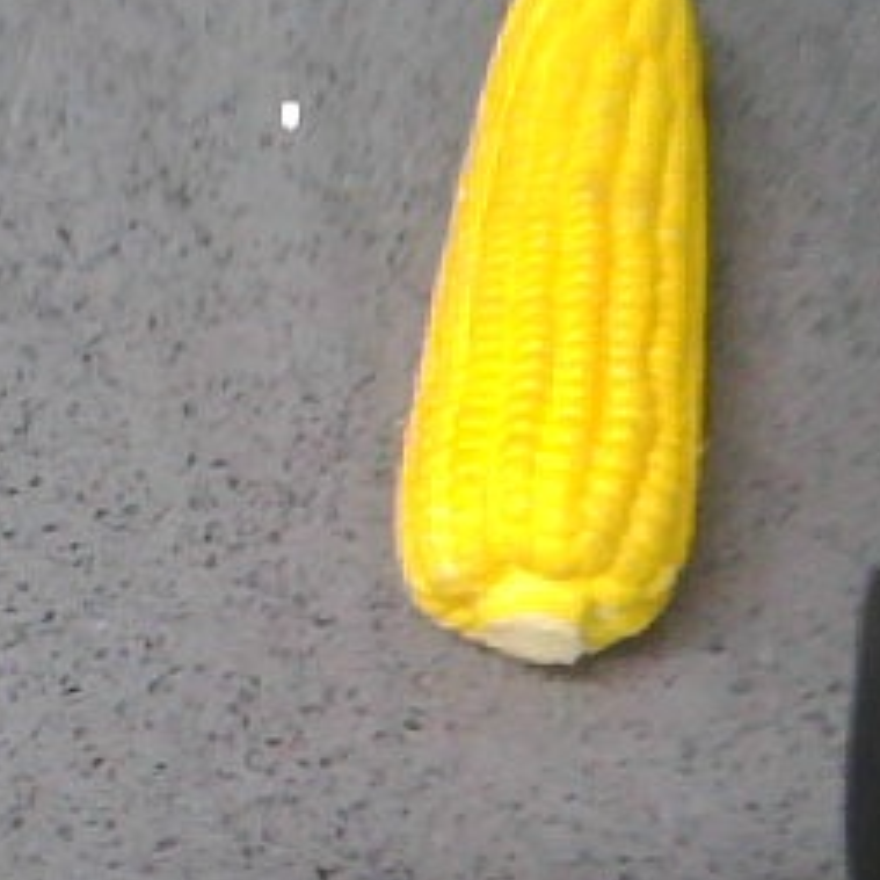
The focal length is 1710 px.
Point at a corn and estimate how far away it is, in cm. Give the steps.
Pixel: (551, 446)
Edges: (443, 261), (702, 292)
Size in pixels = sqrt((702 - 443)^2 + (292 - 261)^2) = 261 px
True size ≈ 4.7 cm
Depth = focal length * true size / size in pixels = 1710 * 4.7 / 261 = 30.8 cm
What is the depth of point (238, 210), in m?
0.37
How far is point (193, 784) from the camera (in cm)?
29.9
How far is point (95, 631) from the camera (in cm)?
31.7
